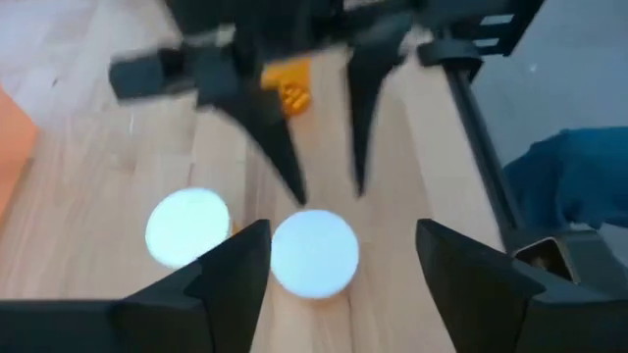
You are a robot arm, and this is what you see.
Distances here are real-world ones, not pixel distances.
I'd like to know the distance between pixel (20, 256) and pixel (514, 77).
It comes to 62.8 in.
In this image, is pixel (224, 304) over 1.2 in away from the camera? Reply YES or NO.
YES
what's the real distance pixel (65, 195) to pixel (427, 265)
It comes to 11.2 in.
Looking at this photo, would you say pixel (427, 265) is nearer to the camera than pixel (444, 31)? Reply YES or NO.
YES
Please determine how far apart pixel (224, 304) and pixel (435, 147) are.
Around 9.0 in.
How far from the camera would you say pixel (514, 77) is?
It's about 52.2 in away.
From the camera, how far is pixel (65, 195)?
It's roughly 10.0 in from the lens.
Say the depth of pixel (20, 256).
Roughly 9.1 in from the viewpoint.
